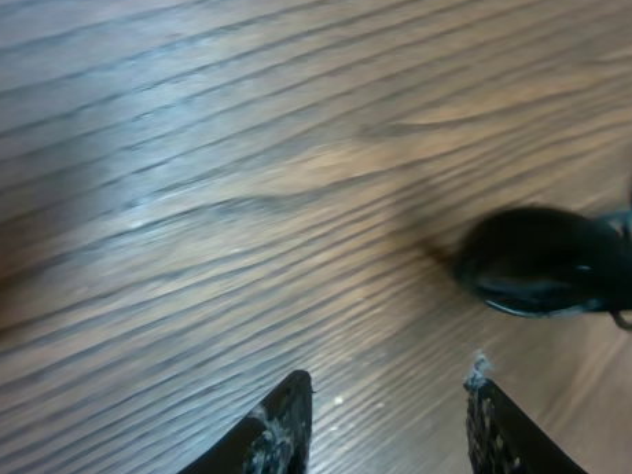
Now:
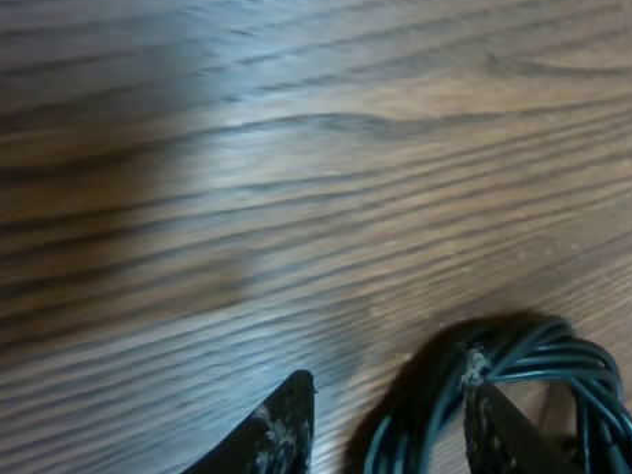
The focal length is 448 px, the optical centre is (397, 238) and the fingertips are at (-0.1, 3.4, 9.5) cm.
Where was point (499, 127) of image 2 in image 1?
[382, 182]
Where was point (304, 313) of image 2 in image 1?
[231, 379]
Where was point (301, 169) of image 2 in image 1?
[206, 253]
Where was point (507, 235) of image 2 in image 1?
[411, 273]
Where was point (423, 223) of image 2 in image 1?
[329, 277]
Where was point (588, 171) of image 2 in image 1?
[473, 204]
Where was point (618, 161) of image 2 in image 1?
[498, 191]
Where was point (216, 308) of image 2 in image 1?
[143, 392]
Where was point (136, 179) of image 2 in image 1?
[50, 290]
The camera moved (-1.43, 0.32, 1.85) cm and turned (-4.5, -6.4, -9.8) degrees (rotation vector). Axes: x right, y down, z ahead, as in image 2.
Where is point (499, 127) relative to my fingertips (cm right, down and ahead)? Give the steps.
Same point in image 1: (382, 182)
Lens distortion: small
Without the rotation = (382, 182) rotated by (4.5, 6.4, 9.8) degrees = (445, 148)
Parallax in x = 445 − 499 = -54 px
Pixels from centre = 445 − 397 = 48 px
Depth = (focal length × move right − pixels from centre × move ahead) ÷ parallax = (448 × (-1.43) − 48 × 1.85) ÷ (-54) = (-640.64 − 88.8) ÷ (-54) = -729.44 ÷ (-54) = 13.5 cm
Right of the camera = (x − centre x) × depth ÷ focal length = (499 − 397) × 13.5 ÷ 448 = 3.1 cm
Down from the camera = (y − centre y) × depth ÷ focal length = (127 − 238) × 13.5 ÷ 448 = -3.3 cm
Offset = (right, down, depth) − fingertips = (3.1, -3.3, 13.5) − (-0.1, 3.4, 9.5) = (3.2, -6.7, 4.0) cm
If I closed now, would that point be between the fingertips? no
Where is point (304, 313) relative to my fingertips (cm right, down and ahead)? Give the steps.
Same point in image 1: (231, 379)
Lens distortion: small
Without the rotation = (231, 379) rotated by (4.5, 6.4, 9.8) degrees = (271, 313)
Parallax in x = 271 − 304 = -33 px
Pixels from centre = 271 − 397 = -126 px
Depth = (focal length × move right − pixels from centre × move ahead) ÷ parallax = (448 × (-1.43) − (-126) × 1.85) ÷ (-33) = (-640.64 − (-233.1)) ÷ (-33) = -407.54 ÷ (-33) = 12.3 cm
Right of the camera = (x − centre x) × depth ÷ focal length = (304 − 397) × 12.3 ÷ 448 = -2.6 cm
Down from the camera = (y − centre y) × depth ÷ focal length = (313 − 238) × 12.3 ÷ 448 = 2.1 cm
Offset = (right, down, depth) − fingertips = (-2.6, 2.1, 12.3) − (-0.1, 3.4, 9.5) = (-2.5, -1.3, 2.8) cm
If I closed now, would that point be between the fingertips? no
